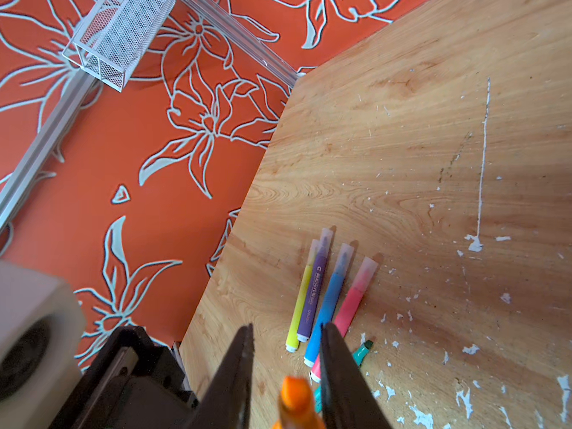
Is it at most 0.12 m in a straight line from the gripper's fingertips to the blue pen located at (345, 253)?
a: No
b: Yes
a: No
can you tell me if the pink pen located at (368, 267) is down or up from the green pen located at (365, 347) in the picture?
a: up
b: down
a: up
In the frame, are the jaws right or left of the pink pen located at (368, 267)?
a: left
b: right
a: left
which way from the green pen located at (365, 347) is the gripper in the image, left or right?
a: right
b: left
b: left
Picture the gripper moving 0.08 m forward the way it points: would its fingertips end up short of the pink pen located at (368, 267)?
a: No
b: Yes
b: Yes
